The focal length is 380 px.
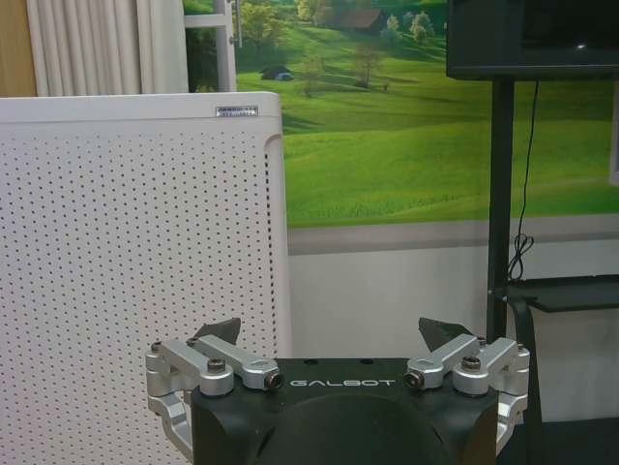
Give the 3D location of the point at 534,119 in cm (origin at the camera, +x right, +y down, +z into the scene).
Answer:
(70.0, -37.3, 118.4)

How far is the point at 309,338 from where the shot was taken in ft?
4.102

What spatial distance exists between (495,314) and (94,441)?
104.3 centimetres

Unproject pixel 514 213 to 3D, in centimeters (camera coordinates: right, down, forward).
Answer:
(65.5, -8.1, 122.2)

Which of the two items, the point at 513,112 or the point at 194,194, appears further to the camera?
the point at 513,112

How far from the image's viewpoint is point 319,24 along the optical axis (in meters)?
1.124

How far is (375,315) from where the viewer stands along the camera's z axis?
124.9 centimetres

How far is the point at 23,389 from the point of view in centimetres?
68.0

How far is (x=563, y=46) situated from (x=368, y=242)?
0.707 metres

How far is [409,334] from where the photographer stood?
49.70 inches

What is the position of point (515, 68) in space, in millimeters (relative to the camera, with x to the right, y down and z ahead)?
(493, -409, 908)

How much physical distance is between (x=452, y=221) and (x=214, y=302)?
0.841 metres

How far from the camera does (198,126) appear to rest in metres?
0.638

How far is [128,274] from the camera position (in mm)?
663

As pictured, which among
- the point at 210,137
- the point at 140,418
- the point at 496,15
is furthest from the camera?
the point at 496,15

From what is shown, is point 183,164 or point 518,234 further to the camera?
point 518,234

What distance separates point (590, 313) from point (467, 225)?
0.532m

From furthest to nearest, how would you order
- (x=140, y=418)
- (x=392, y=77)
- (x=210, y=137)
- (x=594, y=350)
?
(x=594, y=350)
(x=392, y=77)
(x=140, y=418)
(x=210, y=137)

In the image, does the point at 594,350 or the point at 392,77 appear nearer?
the point at 392,77

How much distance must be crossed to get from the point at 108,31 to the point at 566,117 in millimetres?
1339

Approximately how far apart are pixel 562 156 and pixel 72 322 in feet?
4.572

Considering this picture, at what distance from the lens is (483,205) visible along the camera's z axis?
1.213 meters

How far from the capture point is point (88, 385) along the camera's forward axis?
0.685 metres
